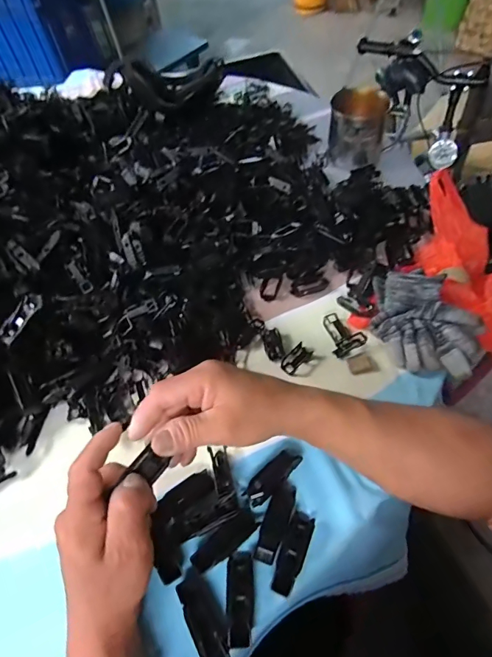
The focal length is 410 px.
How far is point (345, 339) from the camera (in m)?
0.47
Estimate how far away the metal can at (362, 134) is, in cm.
65.4
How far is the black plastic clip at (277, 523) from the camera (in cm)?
37.5
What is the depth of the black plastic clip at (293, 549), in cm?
35.8
